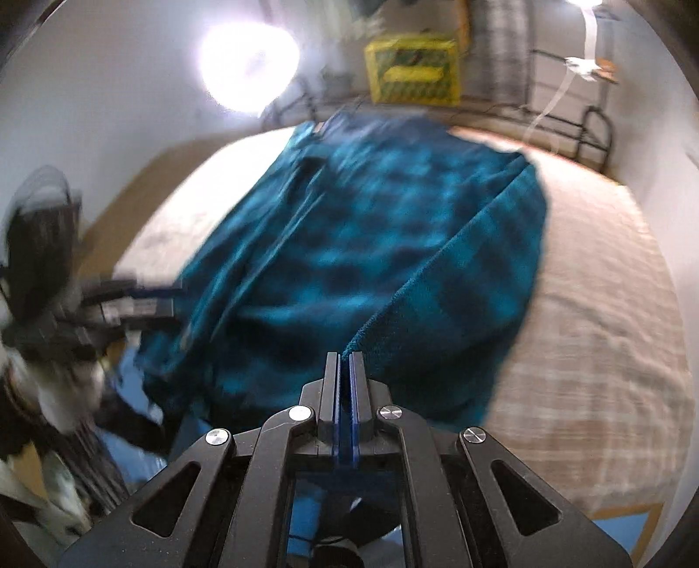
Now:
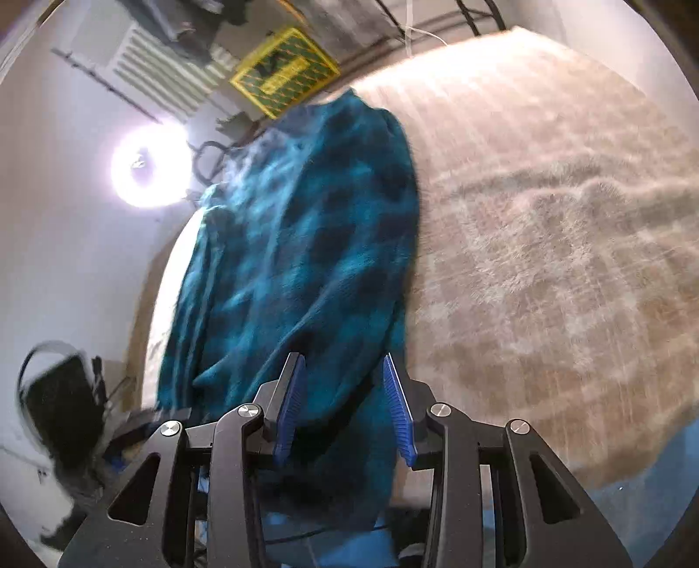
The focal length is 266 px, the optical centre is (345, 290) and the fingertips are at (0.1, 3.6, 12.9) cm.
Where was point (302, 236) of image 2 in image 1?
[429, 246]
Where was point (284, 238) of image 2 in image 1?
[406, 235]
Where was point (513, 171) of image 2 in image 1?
[586, 305]
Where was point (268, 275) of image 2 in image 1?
[379, 258]
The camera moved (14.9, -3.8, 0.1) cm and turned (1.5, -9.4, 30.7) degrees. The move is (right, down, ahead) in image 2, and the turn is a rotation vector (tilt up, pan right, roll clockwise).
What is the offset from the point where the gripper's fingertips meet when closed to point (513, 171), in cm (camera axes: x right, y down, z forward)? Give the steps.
Match in image 1: (586, 305)
Lens distortion: too large to triangulate
Estimated depth ≈ 17.4 cm
Right of the camera ≈ 14.2 cm
Down from the camera ≈ -10.0 cm
From the fingertips = (right, down, depth) - fingertips = (14.2, -10.0, 17.4) - (0.1, 3.6, 12.9) = (14.1, -13.6, 4.5) cm
Would closing now pinch that exact spot? no
